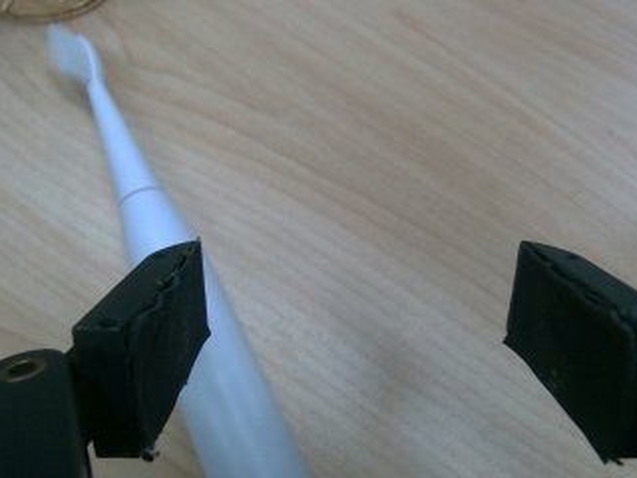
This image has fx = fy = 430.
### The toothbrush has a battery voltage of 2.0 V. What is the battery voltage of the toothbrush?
2.0 V

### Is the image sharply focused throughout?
No, the image is somewhat soft and blurry.

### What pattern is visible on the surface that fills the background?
The surface shows a light wood grain with fine streaks.

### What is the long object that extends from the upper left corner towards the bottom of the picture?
It is a white electric toothbrush.

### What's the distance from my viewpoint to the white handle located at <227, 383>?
12.0 cm

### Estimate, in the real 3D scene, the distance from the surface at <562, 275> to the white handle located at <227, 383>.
8.7 cm

